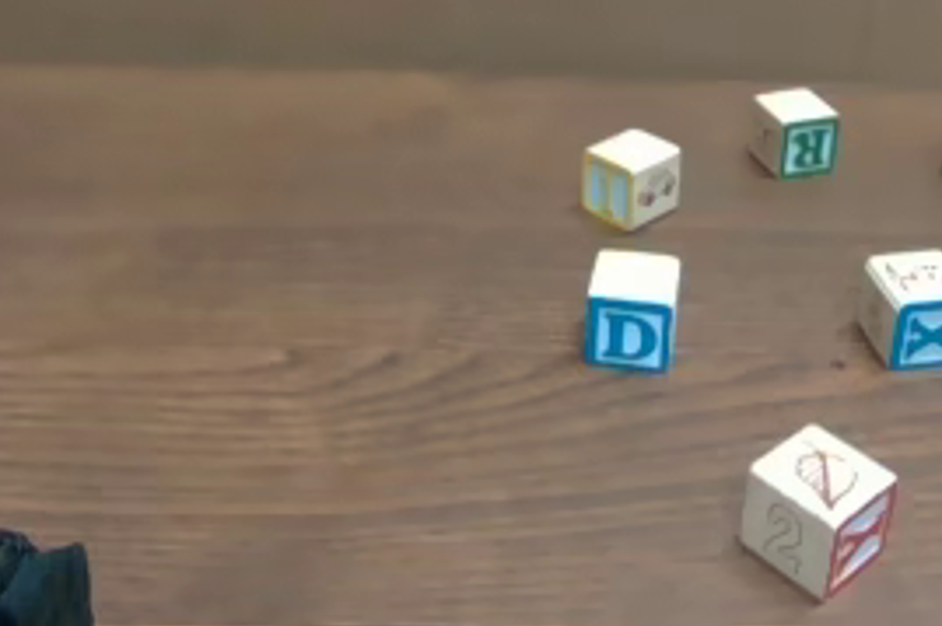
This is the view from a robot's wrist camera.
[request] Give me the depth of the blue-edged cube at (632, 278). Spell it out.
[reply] sixteen inches
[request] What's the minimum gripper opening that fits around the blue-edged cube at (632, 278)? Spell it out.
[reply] one inch
